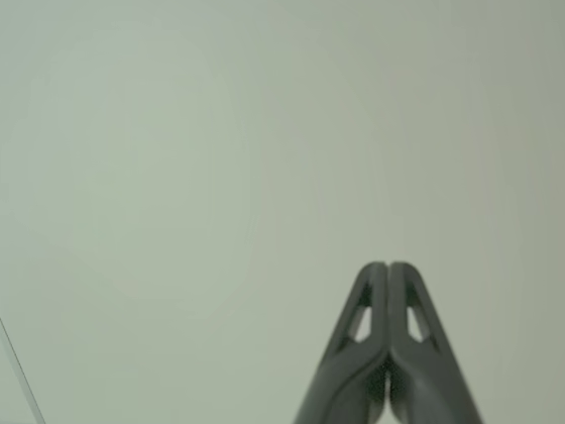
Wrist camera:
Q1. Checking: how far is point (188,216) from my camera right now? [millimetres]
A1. Depth: 811 mm.

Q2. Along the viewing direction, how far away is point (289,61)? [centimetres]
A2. Its depth is about 68.2 cm.

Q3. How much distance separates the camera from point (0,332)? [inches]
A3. It's 39.4 in away.

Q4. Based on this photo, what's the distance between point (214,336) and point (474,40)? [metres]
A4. The distance is about 0.641 m.

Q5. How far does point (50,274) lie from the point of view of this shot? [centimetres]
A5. 91.4 cm.

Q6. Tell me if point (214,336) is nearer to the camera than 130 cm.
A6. Yes

